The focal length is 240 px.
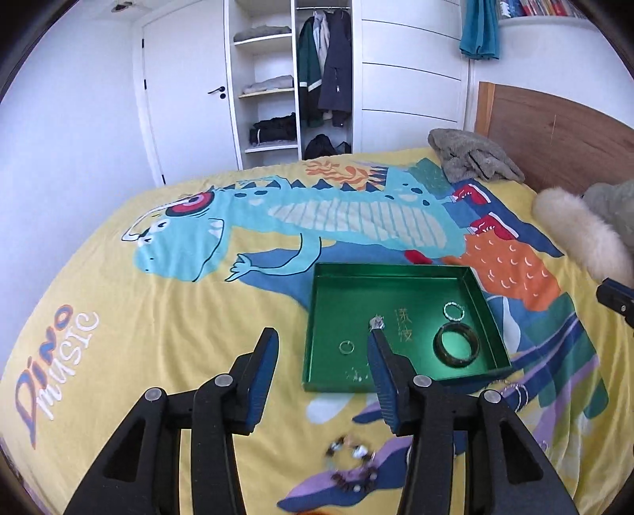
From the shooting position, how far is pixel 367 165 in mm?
944

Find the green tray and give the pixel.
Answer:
[400,270]

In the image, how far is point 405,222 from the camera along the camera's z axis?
58.0 cm

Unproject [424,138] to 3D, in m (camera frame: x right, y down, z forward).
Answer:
(0.637, -0.825, 1.277)

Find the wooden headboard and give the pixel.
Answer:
(555,135)

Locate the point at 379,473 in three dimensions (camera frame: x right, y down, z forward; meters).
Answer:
(0.066, 0.236, 0.203)

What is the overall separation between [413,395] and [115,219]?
3.894ft

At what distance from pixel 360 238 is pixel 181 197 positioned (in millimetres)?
747

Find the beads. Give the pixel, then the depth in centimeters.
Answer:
[353,472], 20.9 centimeters

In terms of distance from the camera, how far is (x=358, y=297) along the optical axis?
411 millimetres

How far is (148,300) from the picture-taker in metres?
0.40

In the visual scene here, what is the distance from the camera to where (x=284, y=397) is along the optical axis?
0.933 feet

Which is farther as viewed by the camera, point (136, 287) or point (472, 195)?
point (472, 195)

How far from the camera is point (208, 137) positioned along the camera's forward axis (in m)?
1.73

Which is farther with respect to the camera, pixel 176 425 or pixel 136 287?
pixel 136 287

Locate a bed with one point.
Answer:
[119,277]

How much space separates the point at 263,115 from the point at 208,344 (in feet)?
6.08

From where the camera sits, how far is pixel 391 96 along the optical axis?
111.8 centimetres

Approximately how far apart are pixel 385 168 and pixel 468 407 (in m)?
0.98

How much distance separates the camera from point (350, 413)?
265 millimetres

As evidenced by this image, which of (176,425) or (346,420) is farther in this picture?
(346,420)

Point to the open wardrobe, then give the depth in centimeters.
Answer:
[266,91], 116.8 centimeters
